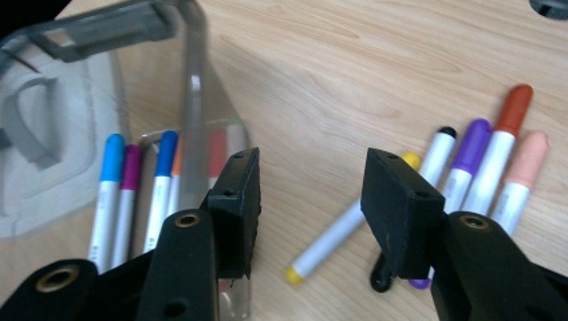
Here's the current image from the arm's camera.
From this vantage point, how far off is point (158, 118)?
[1] 197 millimeters
[2] 309 millimeters
-> 2
distance camera point (264, 38)
[1] 315 millimeters
[2] 154 millimeters
[3] 643 millimeters
[4] 1312 millimeters
-> 1
I want the one farther from the camera, point (219, 56) or point (528, 39).
[1] point (528, 39)
[2] point (219, 56)
-> 2
How far does point (227, 205) lie from the point of view of this shot?
[1] 109 millimeters
[2] 75 millimeters
[3] 233 millimeters
[4] 160 millimeters
-> 2
Report the depth value at point (551, 201).
[1] 446 millimeters
[2] 204 millimeters
-> 2
